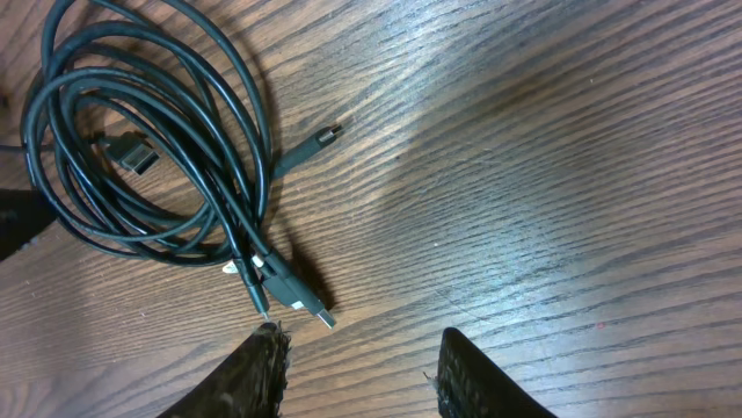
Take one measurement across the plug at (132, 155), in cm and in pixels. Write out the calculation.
True size ≈ 2.2 cm
Edge pixels: (114, 137), (146, 169)
Size in the image = sqrt((146 - 114)^2 + (169 - 137)^2) = 45 px
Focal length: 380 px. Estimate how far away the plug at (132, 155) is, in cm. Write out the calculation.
Depth = focal length * true size / size in the image = 380 * 2.2 / 45 = 18.6 cm
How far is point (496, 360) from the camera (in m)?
0.173
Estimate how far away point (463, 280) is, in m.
0.161
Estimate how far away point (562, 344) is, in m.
0.160
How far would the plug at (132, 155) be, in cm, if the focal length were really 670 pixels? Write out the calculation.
Depth = focal length * true size / size in the image = 670 * 2.2 / 45 = 32.8 cm
